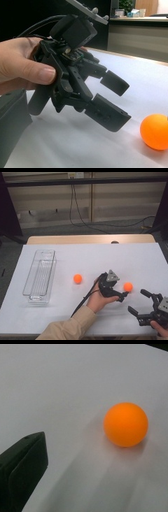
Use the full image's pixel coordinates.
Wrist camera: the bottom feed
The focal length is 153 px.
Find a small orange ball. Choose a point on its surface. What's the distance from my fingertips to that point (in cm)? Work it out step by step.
Where the fingertips would meet: at (114, 438), depth ≈ 11.4 cm
Small orange ball: at (125, 424), depth ≈ 12.2 cm
Ahead = object depth − fingertip depth = 12.2 − 11.4 = 0.8 cm
Right of the fingertips ≈ 1.0 cm
Down from the fingertips ≈ -1.0 cm
Total distance = √(ahead² + right² + down²) = √(0.8² + 1.0² + (-1.0)²) = 1.6 cm
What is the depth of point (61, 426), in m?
0.157
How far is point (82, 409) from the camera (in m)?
0.176
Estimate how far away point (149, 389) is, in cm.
21.5
